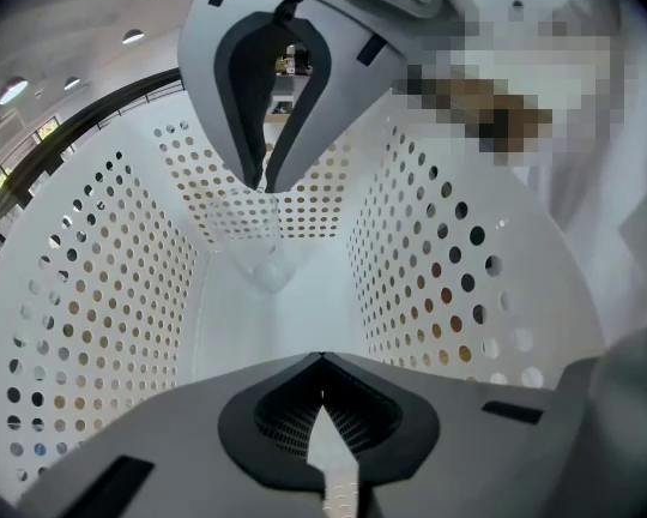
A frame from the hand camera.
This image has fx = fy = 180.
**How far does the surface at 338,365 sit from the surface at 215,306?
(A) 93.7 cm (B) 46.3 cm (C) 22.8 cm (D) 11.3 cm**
(C) 22.8 cm

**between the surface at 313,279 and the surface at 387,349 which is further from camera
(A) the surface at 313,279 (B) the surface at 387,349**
(A) the surface at 313,279

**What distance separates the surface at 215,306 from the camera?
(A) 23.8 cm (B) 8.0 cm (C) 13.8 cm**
(A) 23.8 cm

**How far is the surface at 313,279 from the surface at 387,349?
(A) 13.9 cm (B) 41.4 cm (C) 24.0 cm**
(A) 13.9 cm

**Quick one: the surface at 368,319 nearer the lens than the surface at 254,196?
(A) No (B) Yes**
(A) No

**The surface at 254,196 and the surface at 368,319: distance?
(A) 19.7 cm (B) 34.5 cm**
(A) 19.7 cm

